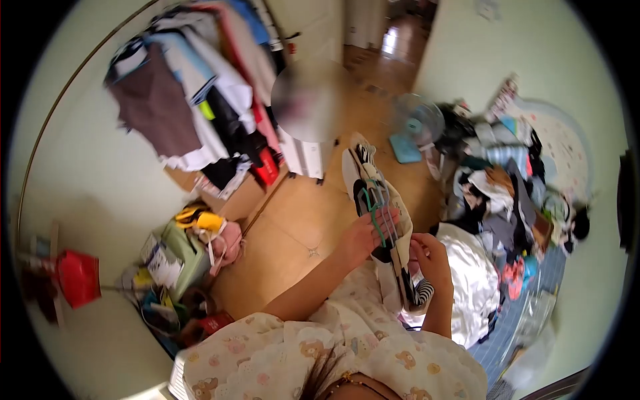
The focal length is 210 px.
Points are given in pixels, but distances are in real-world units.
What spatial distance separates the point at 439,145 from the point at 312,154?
3.178 ft

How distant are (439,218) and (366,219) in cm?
115.8

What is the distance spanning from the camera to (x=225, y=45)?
534 millimetres

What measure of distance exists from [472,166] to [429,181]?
504mm

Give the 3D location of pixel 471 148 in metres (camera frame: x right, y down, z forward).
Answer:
(1.032, -0.363, 1.081)

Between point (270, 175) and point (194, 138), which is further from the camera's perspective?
point (270, 175)

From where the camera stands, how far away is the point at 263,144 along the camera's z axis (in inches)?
49.99

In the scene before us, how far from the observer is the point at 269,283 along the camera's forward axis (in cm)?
136.1

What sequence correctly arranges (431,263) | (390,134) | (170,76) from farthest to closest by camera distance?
(390,134)
(170,76)
(431,263)

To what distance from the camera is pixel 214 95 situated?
630 mm

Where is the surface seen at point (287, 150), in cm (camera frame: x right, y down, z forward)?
(-21.3, -33.6, 129.9)

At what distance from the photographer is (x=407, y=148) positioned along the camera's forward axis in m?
1.638

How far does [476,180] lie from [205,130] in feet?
4.816

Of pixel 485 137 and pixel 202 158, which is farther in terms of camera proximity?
pixel 485 137

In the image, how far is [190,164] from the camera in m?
0.889

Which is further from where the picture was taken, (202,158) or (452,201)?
(452,201)

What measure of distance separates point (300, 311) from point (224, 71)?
76.2 cm

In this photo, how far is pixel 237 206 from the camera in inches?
53.59

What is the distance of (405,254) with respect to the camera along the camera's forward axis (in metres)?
0.383

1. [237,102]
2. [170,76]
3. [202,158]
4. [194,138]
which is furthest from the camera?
[202,158]

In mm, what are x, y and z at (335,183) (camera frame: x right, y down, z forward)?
(116, -133, 1534)

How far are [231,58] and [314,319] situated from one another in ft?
2.903

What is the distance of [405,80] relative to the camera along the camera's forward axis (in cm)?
187.3
